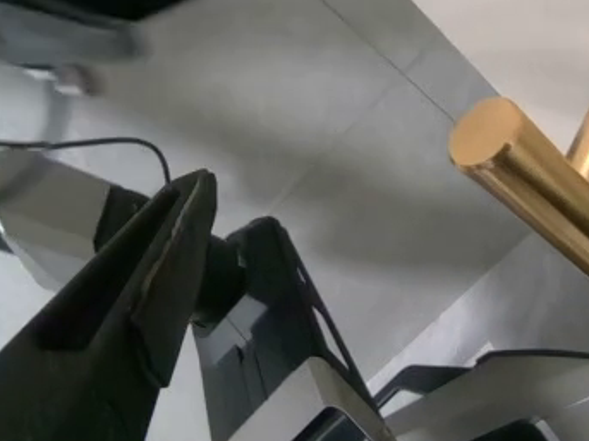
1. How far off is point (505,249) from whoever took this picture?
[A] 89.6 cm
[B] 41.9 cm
A
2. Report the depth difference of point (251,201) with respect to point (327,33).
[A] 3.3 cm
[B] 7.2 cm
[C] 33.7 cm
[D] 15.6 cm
D
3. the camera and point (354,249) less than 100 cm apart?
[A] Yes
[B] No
A
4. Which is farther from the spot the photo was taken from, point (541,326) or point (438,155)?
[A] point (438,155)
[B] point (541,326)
B
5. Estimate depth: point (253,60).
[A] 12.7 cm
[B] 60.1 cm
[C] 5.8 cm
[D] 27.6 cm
B
